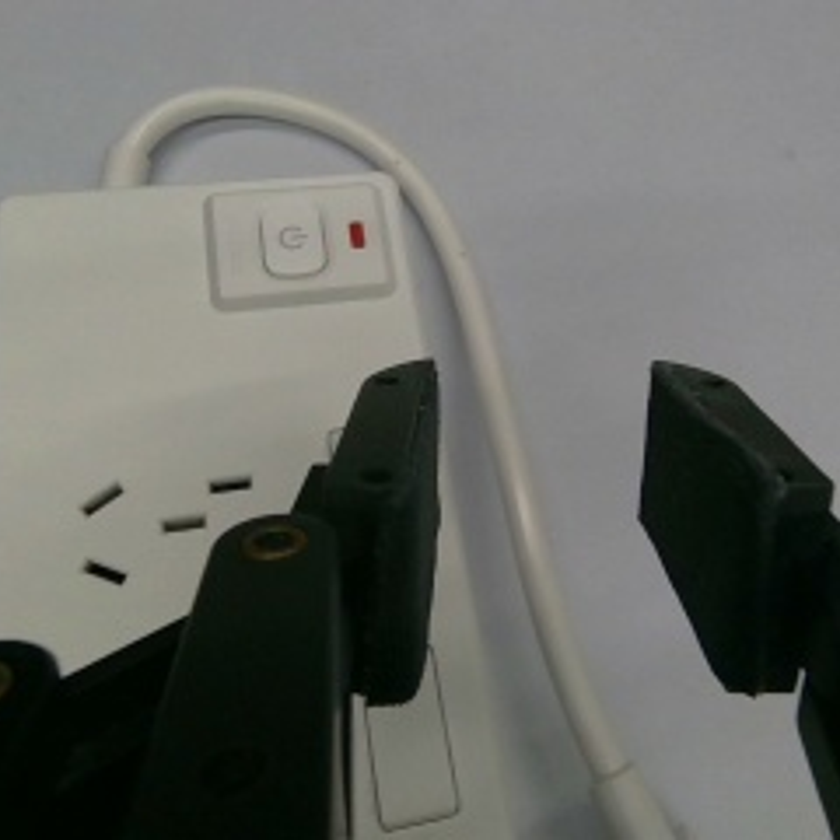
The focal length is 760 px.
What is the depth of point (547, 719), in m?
0.164
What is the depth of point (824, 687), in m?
0.075
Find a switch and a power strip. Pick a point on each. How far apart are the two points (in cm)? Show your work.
Switch: at (292, 229), depth ≈ 16.4 cm
Power strip: at (204, 306), depth ≈ 15.8 cm
Gap across the image ≈ 2.4 cm
Depth gap = 16.4 - 15.8 = 0.6 cm
Total distance = sqrt(gap across the image^2 + depth gap^2) = sqrt(2.4^2 + 0.6^2) = 2.5 cm
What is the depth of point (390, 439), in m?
0.088
